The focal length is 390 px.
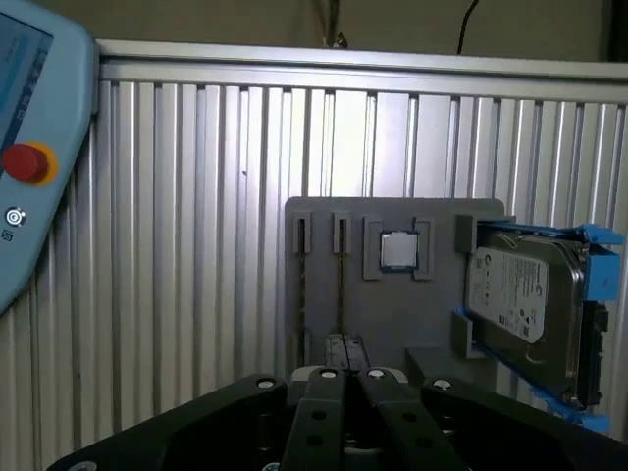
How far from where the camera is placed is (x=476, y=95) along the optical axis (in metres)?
0.361

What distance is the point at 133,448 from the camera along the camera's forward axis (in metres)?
0.077

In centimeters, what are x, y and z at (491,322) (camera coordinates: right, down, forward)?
(14.5, 6.7, 31.6)

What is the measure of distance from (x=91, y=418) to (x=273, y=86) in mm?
371

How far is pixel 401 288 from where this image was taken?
36.7 centimetres

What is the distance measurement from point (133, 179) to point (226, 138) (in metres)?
0.095

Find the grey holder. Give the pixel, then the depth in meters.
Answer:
(393,314), 0.370 meters

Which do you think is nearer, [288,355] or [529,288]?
[529,288]

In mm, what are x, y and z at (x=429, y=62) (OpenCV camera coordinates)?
(105, -163, 354)

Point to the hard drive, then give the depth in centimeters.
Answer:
(519, 304), 27.7 centimeters

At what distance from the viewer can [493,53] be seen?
1105mm

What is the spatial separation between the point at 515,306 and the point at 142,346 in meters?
0.334

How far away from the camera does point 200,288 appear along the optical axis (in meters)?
0.374

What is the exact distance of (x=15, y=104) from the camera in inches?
12.83

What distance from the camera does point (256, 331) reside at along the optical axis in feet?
1.238

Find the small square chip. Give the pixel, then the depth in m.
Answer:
(397, 250), 0.353 m

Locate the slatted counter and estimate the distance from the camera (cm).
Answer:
(196,246), 37.0 cm

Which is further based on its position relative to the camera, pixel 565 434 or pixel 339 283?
pixel 339 283

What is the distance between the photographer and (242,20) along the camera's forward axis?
1102 mm

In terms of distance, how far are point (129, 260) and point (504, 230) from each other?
335mm

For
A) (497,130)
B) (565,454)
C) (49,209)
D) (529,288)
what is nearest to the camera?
(565,454)

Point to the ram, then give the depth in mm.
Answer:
(341, 289), 364 mm
